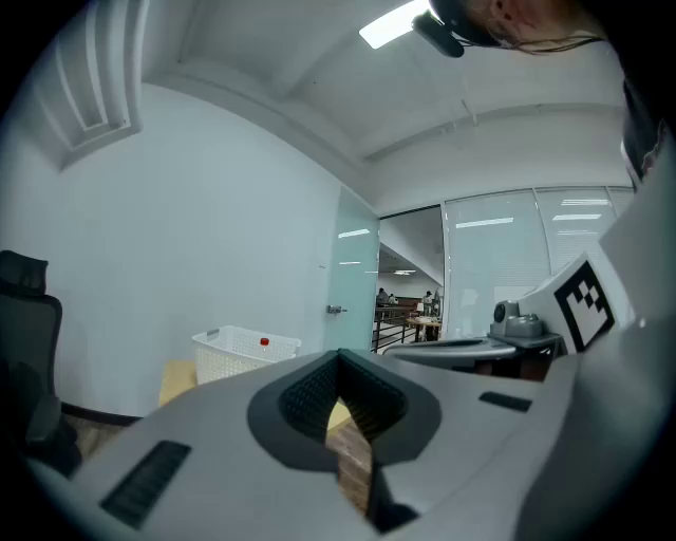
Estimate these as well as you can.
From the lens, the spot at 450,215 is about 1.65 m away.
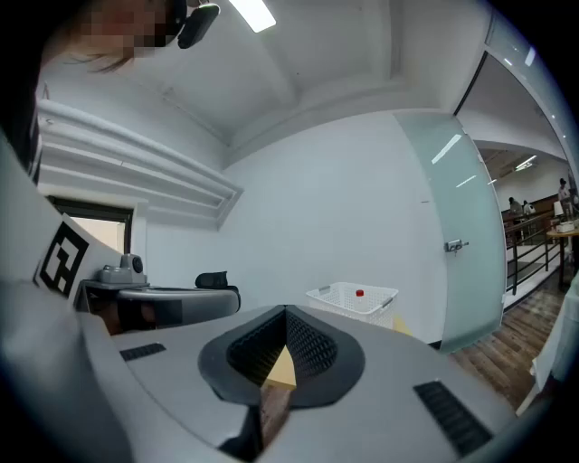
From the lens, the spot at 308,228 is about 1.29 m away.
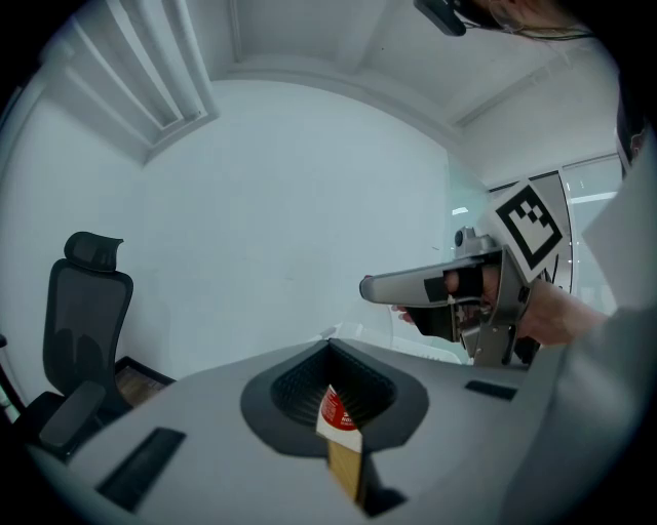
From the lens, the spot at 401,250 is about 1.04 m away.
